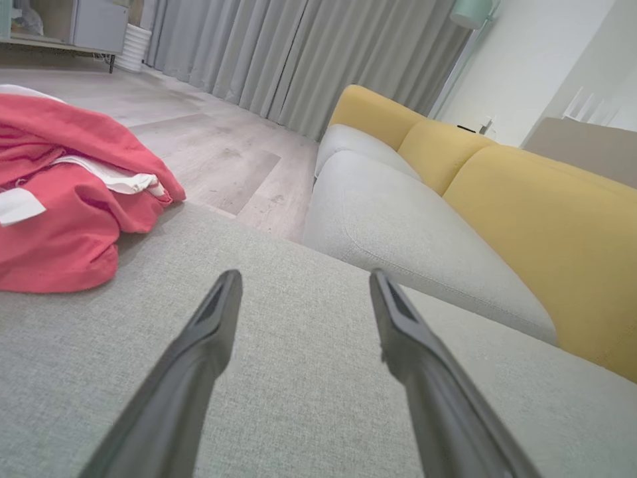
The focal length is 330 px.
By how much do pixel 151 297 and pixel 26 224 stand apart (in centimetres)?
9.5

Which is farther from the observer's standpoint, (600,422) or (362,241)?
(362,241)

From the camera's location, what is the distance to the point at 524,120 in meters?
1.846

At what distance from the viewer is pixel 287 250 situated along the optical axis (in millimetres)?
418

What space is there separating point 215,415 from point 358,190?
0.828 m

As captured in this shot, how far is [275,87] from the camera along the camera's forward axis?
134.85 inches

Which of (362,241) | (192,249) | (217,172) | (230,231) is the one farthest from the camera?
(217,172)

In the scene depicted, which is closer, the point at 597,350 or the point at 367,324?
the point at 367,324

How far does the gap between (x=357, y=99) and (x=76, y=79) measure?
6.513ft

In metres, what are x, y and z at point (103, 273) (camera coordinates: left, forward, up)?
(0.160, 0.231, -0.026)

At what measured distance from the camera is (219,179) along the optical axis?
5.031 feet

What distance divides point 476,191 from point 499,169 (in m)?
0.125

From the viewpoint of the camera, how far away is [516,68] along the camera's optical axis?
7.080 feet

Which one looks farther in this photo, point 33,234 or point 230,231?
point 230,231

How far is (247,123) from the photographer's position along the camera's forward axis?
2.901 metres

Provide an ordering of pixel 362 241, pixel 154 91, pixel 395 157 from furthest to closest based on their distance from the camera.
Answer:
pixel 154 91 > pixel 395 157 > pixel 362 241

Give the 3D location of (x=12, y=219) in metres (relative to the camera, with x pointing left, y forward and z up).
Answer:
(0.190, 0.188, 0.013)

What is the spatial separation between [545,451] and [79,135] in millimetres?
485

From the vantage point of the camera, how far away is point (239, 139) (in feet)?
7.559

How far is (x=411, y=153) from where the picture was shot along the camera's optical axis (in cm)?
240.2

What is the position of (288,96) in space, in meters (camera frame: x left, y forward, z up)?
(0.312, 3.468, 1.501)

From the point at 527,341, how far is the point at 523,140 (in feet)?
5.433

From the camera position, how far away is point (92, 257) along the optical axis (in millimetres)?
223
